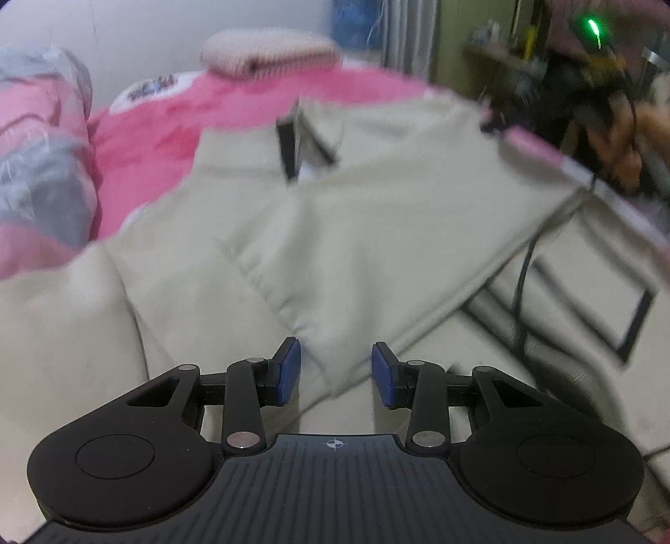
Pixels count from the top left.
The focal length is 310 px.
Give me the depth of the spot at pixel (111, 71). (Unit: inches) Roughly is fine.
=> 33 inches
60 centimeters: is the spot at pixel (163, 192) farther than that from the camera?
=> no
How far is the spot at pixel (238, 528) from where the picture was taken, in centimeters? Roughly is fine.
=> 4 centimeters
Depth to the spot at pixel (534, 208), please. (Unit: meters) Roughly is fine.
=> 0.24 meters
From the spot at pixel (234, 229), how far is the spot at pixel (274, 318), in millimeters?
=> 74 millimeters
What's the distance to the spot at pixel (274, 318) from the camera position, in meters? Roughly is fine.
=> 0.16 meters
